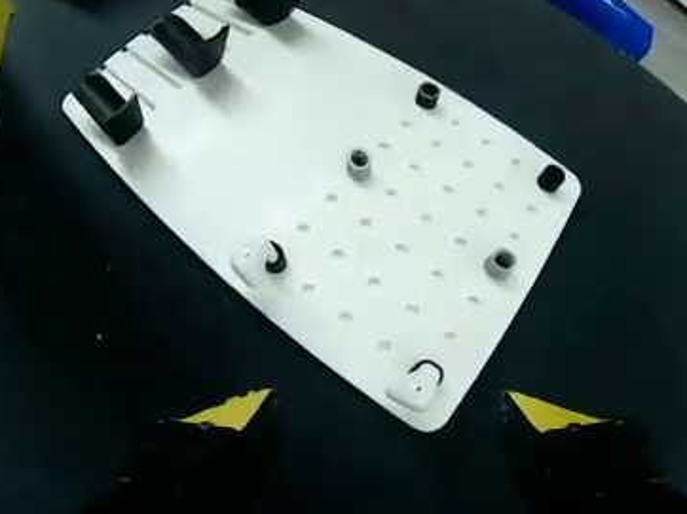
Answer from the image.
[request] what is distance of point (420, 200) to the camera
Answer in inches. A rough figure will do.
[reply] I'd estimate 7 in.
[request] Which would the camera see as farther away: point (393, 429) or point (598, 137)?
[reply] Point (598, 137), it's more distant.
[request] Point (393, 429) from point (295, 255), distance, in inches? A rough figure will do.
[reply] The distance is about 3 in.
[request] What's the 3D distance point (186, 346) to point (84, 422), in inches? A rough figure will do.
[reply] I'd say 3 in.
[request] How much distance separates the camera from point (84, 422), in inches? A rough figure will do.
[reply] It's about 6 in away.
